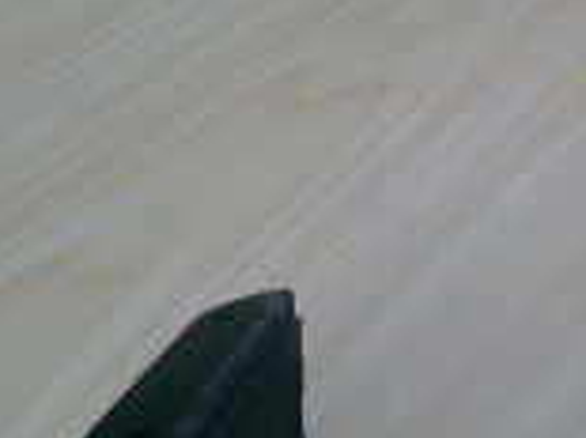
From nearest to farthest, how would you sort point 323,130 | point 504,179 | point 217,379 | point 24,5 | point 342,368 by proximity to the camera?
point 217,379 < point 342,368 < point 504,179 < point 323,130 < point 24,5

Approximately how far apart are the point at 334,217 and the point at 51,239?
0.07 m

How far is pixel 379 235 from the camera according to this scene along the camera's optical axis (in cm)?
19.1

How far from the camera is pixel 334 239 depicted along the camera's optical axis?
0.19 m

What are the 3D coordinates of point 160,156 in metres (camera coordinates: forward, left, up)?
(0.220, 0.031, 0.015)

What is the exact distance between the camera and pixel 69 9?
0.27m

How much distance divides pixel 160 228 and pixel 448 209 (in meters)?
0.07

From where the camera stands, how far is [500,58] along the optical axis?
22.3 centimetres

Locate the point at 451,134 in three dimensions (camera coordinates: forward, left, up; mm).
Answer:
(208, -41, 22)

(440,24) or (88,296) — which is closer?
(88,296)

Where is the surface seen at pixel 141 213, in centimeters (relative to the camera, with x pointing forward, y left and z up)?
(20.9, 3.4, 0.1)

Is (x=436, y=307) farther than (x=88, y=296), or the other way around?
(x=88, y=296)

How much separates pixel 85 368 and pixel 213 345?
0.10 m

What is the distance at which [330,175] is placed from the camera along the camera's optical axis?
206 millimetres

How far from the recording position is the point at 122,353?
0.18 meters

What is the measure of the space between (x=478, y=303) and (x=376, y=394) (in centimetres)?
3.0

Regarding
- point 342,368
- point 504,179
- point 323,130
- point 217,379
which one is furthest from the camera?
point 323,130

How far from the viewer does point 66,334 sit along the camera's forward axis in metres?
0.19

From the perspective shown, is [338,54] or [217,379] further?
[338,54]

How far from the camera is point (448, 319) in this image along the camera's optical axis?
173mm

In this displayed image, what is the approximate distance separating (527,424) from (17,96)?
164 millimetres

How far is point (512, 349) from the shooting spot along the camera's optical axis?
165mm

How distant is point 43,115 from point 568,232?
0.461ft
